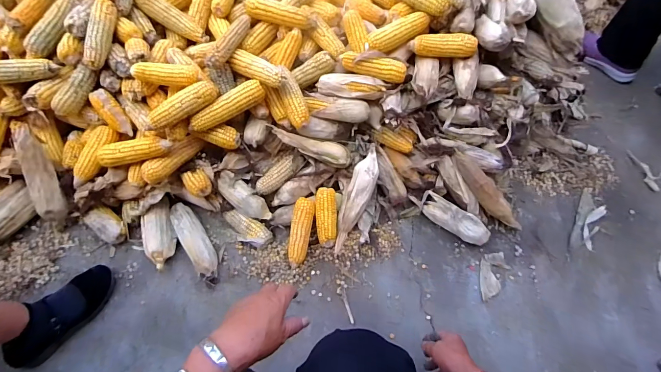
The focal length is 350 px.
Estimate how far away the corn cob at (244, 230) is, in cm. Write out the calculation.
Opposite edges: (222, 214), (272, 238)
Physical size ≈ 13.8 cm
Apparent size = √((272 - 222)² + (238 - 214)²) = 55 px
Distance from the camera = focal length × physical size / apparent size = 350 × 13.8 / 55 = 87.8 cm
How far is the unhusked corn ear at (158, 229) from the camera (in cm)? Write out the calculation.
Opposite edges: (166, 196), (158, 270)
Physical size ≈ 18.0 cm
Apparent size = √((166 - 158)² + (270 - 196)²) = 74 px
Distance from the camera = focal length × physical size / apparent size = 350 × 18.0 / 74 = 85.1 cm
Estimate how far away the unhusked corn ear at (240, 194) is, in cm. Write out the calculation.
Opposite edges: (219, 173), (269, 219)
Physical size ≈ 16.7 cm
Apparent size = √((269 - 219)² + (219 - 173)²) = 68 px
Distance from the camera = focal length × physical size / apparent size = 350 × 16.7 / 68 = 86.0 cm
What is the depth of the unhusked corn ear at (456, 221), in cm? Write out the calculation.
Opposite edges: (421, 201), (488, 239)
Physical size ≈ 20.0 cm
Apparent size = √((488 - 421)² + (239 - 201)²) = 77 px
Distance from the camera = focal length × physical size / apparent size = 350 × 20.0 / 77 = 90.9 cm
